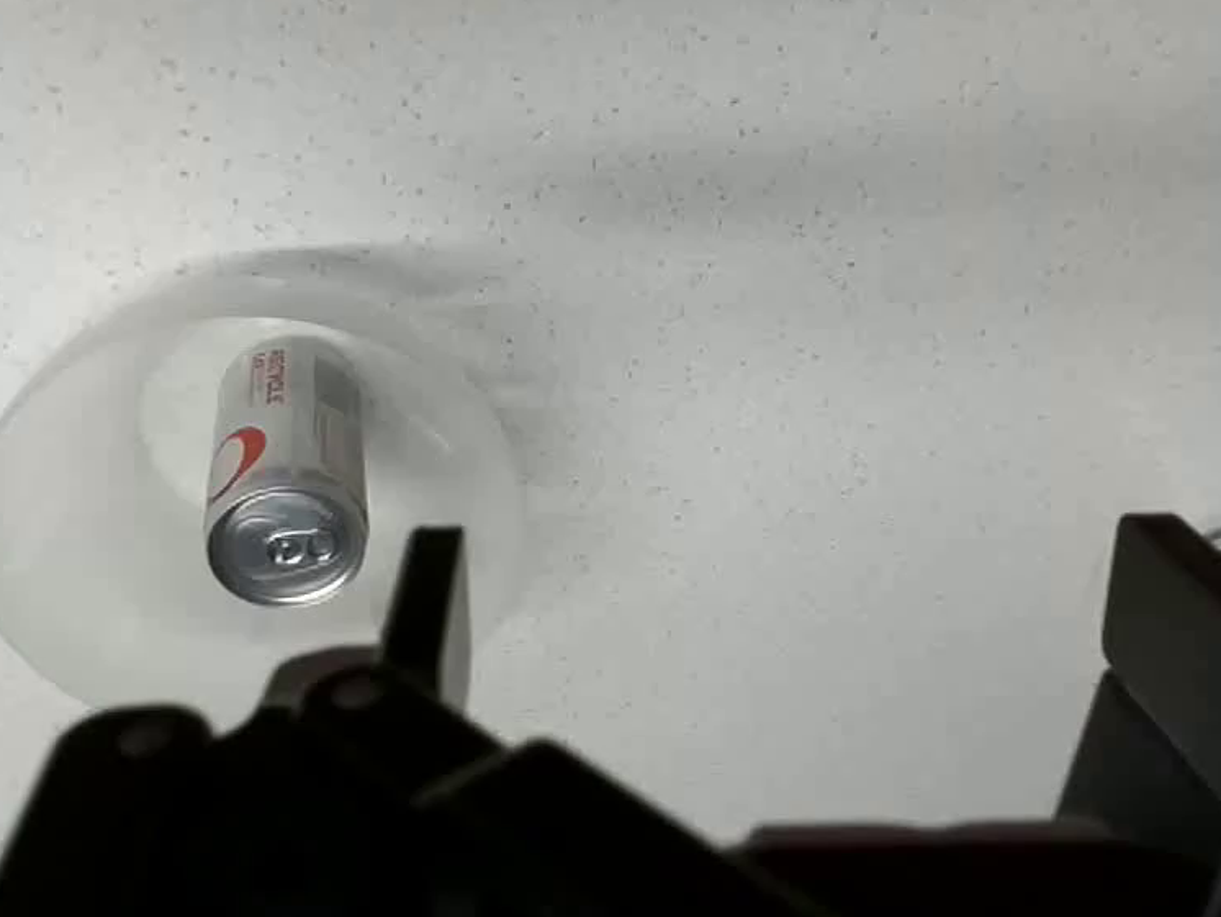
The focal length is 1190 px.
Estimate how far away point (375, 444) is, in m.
0.52
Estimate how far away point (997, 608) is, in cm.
65.2
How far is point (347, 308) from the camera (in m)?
0.48
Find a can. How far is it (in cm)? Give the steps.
Position in the image: (292, 457)
Endpoints: (210, 472), (364, 472)
Span in the image = 364 - 210 = 154 px
True span: about 5.3 cm
Distance = focal length * true span / span in the image = 1190 * 5.3 / 154 = 41.0 cm
